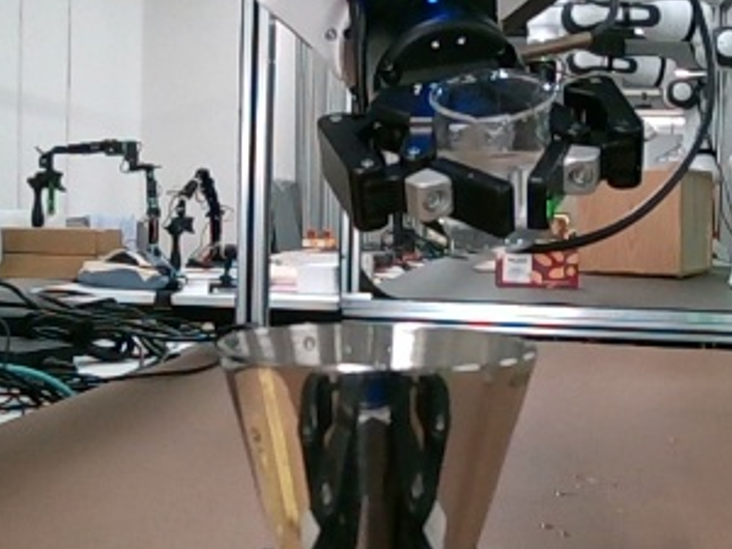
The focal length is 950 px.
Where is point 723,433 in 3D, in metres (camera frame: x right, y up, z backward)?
(0.313, -0.139, -0.807)

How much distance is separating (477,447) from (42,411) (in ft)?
2.663

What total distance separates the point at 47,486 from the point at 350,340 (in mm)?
538

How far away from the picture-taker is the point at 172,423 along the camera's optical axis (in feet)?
2.706

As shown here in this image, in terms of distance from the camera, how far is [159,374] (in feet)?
3.482

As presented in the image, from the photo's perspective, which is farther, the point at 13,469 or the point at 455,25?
the point at 13,469

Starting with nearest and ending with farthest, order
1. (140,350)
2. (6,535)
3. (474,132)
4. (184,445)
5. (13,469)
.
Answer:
1. (474,132)
2. (6,535)
3. (13,469)
4. (184,445)
5. (140,350)

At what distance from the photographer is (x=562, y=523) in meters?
0.565

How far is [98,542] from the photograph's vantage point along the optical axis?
0.527 meters

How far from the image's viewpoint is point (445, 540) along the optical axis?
12.5cm

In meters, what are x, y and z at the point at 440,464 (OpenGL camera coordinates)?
(0.010, -0.024, -0.119)

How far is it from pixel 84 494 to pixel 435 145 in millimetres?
352

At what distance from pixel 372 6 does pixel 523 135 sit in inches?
3.72

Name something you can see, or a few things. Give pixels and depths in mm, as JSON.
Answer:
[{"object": "jigger", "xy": [376, 459], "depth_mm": 118}]

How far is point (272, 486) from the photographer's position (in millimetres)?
127

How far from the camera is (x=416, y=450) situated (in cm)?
11.8

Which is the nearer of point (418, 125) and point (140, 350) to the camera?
point (418, 125)

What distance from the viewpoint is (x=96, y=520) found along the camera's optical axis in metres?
0.565
